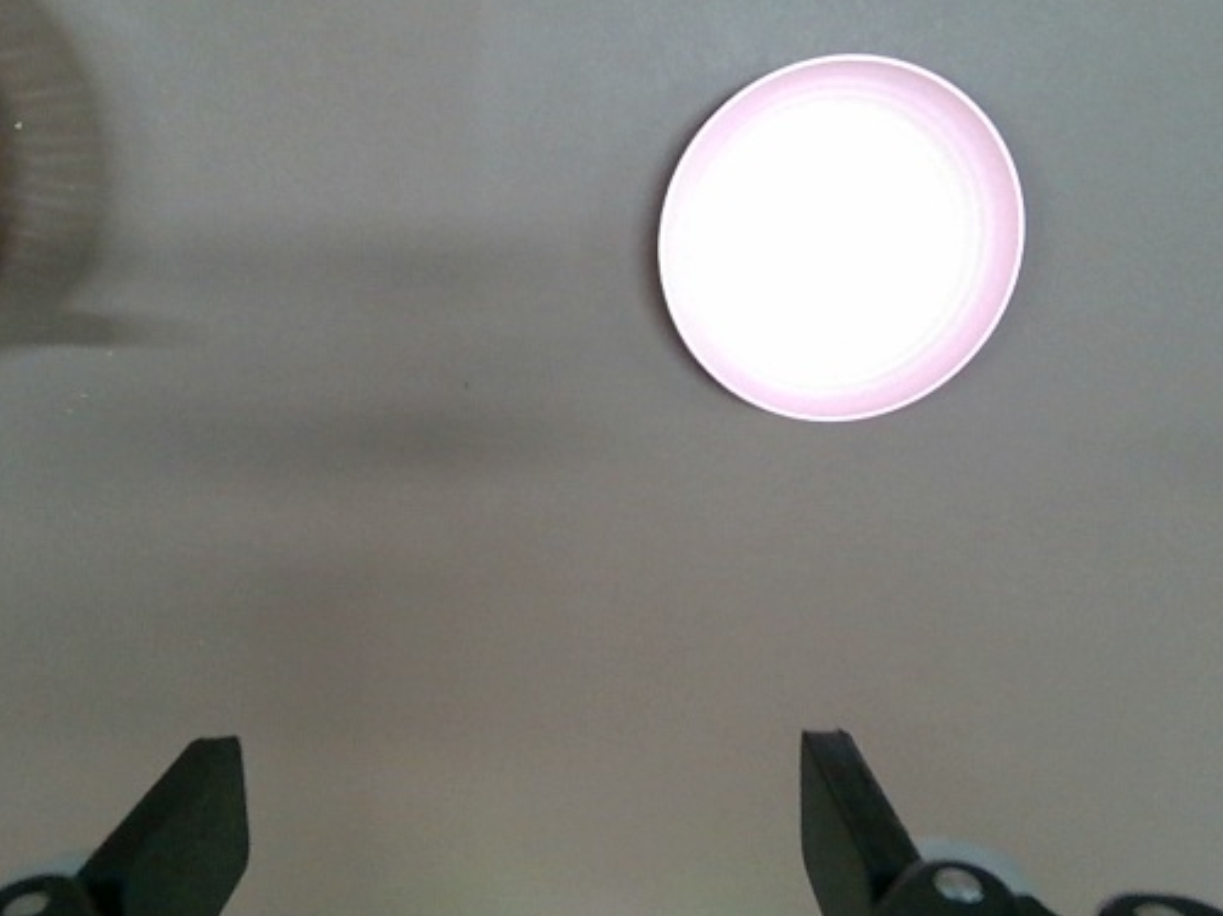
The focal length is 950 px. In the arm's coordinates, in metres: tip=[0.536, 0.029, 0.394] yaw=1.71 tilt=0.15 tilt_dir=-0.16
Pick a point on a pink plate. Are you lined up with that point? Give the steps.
Pink plate: pixel (841, 218)
Going straight down, the gripper lands at: (588, 333)
Error right in the picture ≈ 0.141 m
Error up in the picture ≈ 0.065 m
Picture right, in the arm's axes = (cos(yaw), sin(yaw)) = (cos(1.71), sin(1.71)) = (-0.139, 0.990)
Picture up, in the arm's axes = (-sin(yaw), cos(yaw)) = (-0.990, -0.139)
Move = error right * picture right + error up * picture up = 0.141 * (-0.139, 0.990) + 0.065 * (-0.990, -0.139) = (-0.084, 0.131) m
Goal = tip + move = (0.536, 0.029) + (-0.084, 0.131) = (0.452, 0.160) m
Distance to move = sqrt((-0.084)^2 + 0.131^2) = 0.156 m
Lined up (within 0.02 m)? 0.156 >= 0.02, so no
